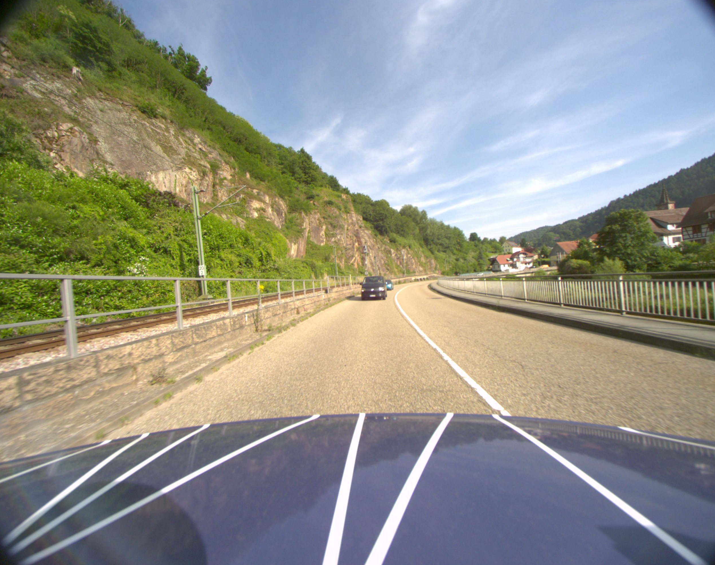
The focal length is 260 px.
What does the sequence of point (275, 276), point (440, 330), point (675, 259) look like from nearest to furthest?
point (440, 330) → point (275, 276) → point (675, 259)

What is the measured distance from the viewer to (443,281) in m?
36.4

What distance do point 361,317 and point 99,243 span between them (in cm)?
1439

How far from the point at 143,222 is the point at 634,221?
220 ft

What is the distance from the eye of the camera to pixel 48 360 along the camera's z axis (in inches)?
211

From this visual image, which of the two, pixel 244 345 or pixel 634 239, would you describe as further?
pixel 634 239

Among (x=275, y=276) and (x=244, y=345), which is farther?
(x=275, y=276)

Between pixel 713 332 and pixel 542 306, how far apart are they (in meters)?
5.22

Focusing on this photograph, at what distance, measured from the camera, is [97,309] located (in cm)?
1049

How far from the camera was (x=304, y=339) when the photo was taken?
777 centimetres

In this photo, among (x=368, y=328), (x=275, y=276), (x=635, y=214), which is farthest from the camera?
(x=635, y=214)

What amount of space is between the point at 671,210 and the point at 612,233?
3573 centimetres

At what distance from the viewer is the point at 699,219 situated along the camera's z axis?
50.1 m

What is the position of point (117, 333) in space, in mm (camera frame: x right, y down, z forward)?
(-7385, 1567, 8149)

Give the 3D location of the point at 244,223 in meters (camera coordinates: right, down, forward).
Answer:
(-17.54, -9.13, 40.88)

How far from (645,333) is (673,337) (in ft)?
1.55

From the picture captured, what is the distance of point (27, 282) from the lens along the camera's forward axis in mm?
8661

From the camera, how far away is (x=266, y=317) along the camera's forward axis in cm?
893

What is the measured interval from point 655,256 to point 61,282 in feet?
222

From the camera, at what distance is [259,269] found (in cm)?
2960

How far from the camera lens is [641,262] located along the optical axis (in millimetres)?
42303

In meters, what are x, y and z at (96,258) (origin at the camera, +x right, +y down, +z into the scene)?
(-13.57, -1.26, 13.80)

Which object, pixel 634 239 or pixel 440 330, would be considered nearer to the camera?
pixel 440 330
